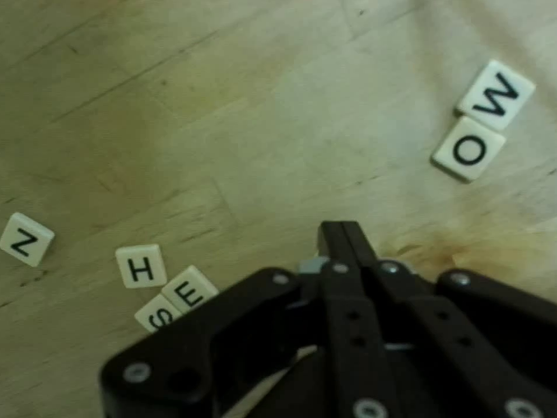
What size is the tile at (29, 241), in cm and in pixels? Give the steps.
Real size ≈ 1.9 cm
Edges: (5, 228), (46, 250)
Size in the image = √((46 − 5)² + (250 − 228)²) = 47 px
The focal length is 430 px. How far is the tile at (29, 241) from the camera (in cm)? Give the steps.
Depth = focal length × real size / size in the image = 430 × 1.9 / 47 = 17.4 cm
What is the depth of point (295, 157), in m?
0.164
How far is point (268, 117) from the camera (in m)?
0.160
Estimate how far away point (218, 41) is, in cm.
15.1
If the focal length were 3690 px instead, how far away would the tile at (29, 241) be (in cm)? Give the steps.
Depth = focal length × real size / size in the image = 3690 × 1.9 / 47 = 149.2 cm
